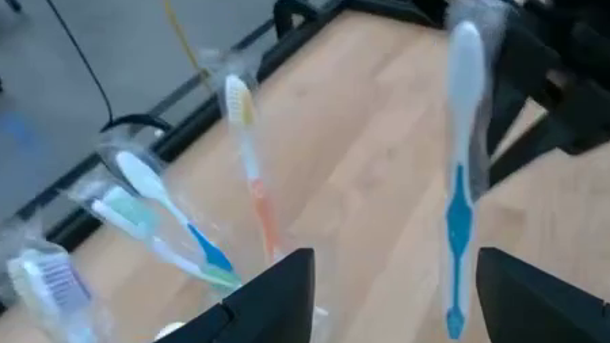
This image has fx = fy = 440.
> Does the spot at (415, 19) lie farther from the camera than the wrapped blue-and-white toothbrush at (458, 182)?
Yep.
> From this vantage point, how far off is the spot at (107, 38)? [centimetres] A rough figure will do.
Looks like 243 cm.
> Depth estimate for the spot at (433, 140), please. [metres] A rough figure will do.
Close to 0.46 m.
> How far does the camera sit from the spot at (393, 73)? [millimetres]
About 552 mm.
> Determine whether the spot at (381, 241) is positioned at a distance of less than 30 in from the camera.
Yep.
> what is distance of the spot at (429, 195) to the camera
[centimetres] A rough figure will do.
Around 41 cm.
